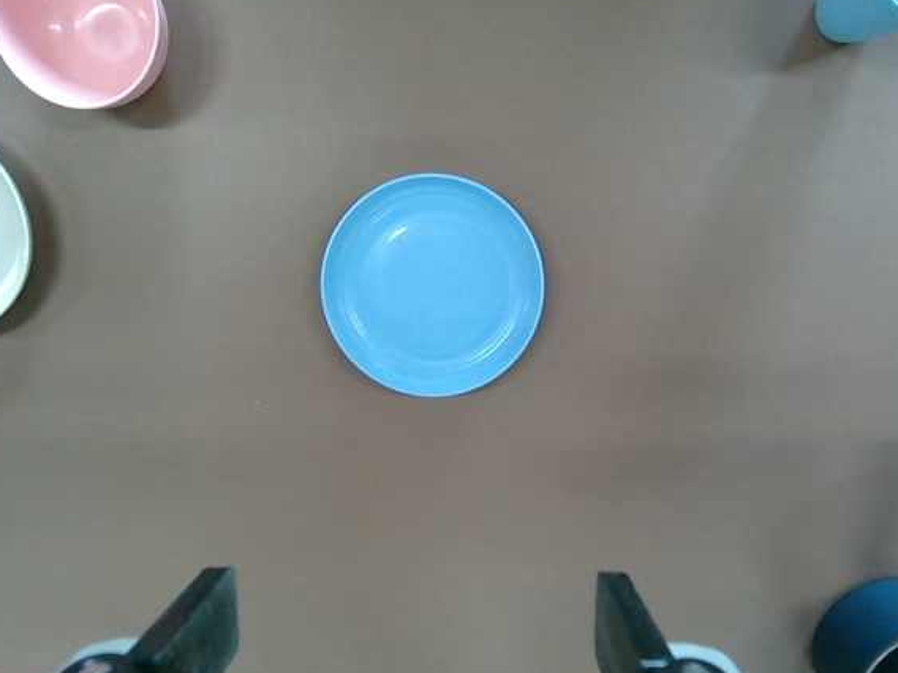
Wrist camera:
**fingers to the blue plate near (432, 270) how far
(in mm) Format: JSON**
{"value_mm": 426}

